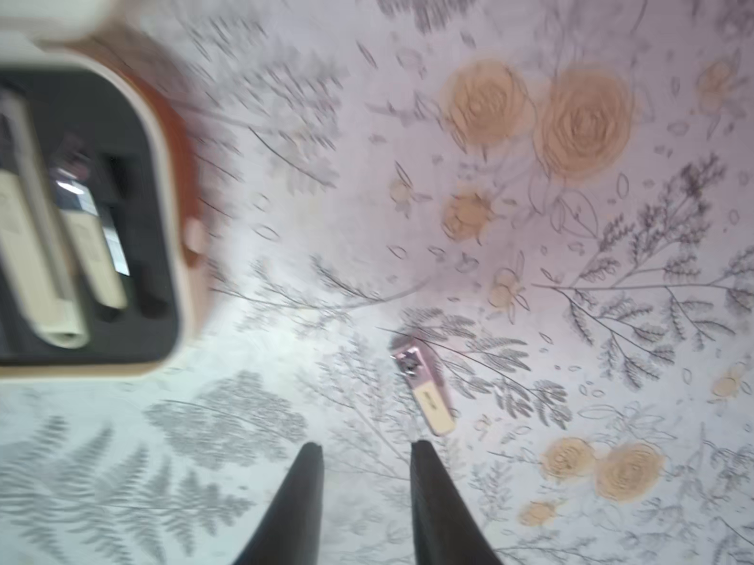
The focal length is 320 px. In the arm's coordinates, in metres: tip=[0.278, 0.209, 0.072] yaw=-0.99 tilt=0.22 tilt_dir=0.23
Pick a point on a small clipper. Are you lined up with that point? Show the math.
Small clipper: at (416, 367)
Going straight down, the gripper lands at: (357, 361)
Error right in the picture ≈ 0.026 m
Error up in the picture ≈ 0.001 m
Picture right, in the arm's axes = (cos(yaw), sin(yaw)) = (cos(-0.99), sin(-0.99)) = (0.549, -0.836)
Picture up, in the arm's axes = (-sin(yaw), cos(yaw)) = (0.836, 0.549)
Move = error right × picture right + error up × picture up = 0.026 × (0.549, -0.836) + 0.001 × (0.836, 0.549) = (0.015, -0.021) m
Goal = tip + move = (0.278, 0.209) + (0.015, -0.021) = (0.293, 0.188) m
Distance to move = √(0.015² + (-0.021)²) = 0.026 m
Lined up (within 0.02 m)? 0.026 ≥ 0.02, so no
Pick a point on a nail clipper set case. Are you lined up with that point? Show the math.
Nail clipper set case: at (59, 263)
Going straight down, the gripper lands at: (357, 361)
Error right in the picture ≈ -0.113 m
Error up in the picture ≈ 0.049 m
Picture right, in the arm's axes = (cos(yaw), sin(yaw)) = (cos(-0.99), sin(-0.99)) = (0.549, -0.836)
Picture up, in the arm's axes = (-sin(yaw), cos(yaw)) = (0.836, 0.549)
Move = error right × picture right + error up × picture up = -0.113 × (0.549, -0.836) + 0.049 × (0.836, 0.549) = (-0.021, 0.121) m
Goal = tip + move = (0.278, 0.209) + (-0.021, 0.121) = (0.257, 0.330) m
Distance to move = √((-0.021)² + 0.121²) = 0.123 m
Lined up (within 0.02 m)? 0.123 ≥ 0.02, so no
